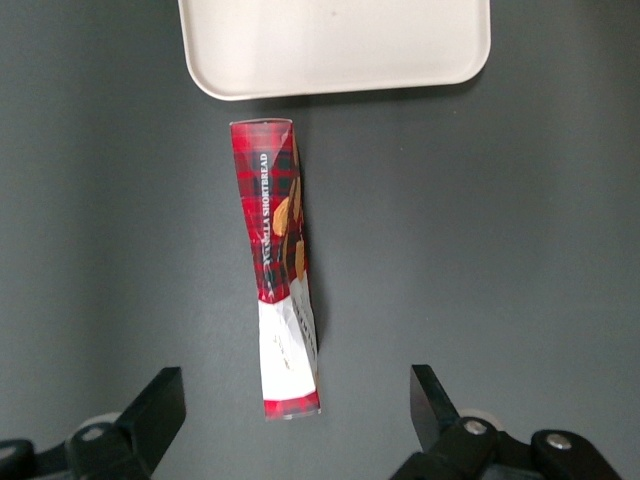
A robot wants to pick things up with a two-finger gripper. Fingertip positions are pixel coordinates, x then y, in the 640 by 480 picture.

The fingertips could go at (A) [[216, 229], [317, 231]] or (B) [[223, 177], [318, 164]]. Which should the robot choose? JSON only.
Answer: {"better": "A", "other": "off_balance"}

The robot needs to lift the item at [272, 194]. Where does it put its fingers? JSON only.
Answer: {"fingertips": [[243, 276], [302, 270]]}

